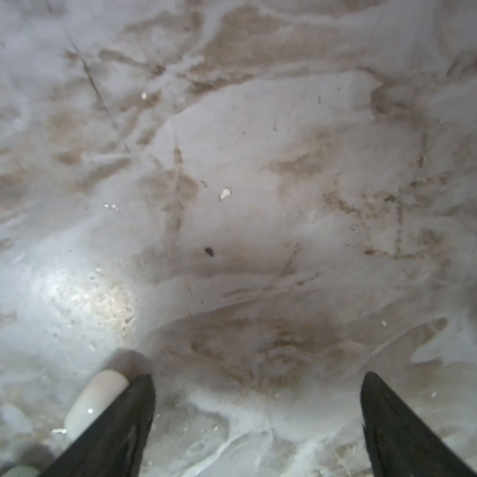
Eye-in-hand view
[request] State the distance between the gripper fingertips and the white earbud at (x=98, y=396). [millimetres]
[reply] My estimate: 56 millimetres.
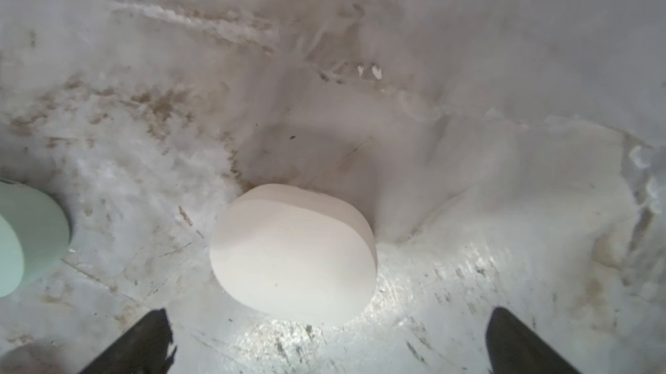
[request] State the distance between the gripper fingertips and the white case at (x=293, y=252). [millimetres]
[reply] My estimate: 23 millimetres.
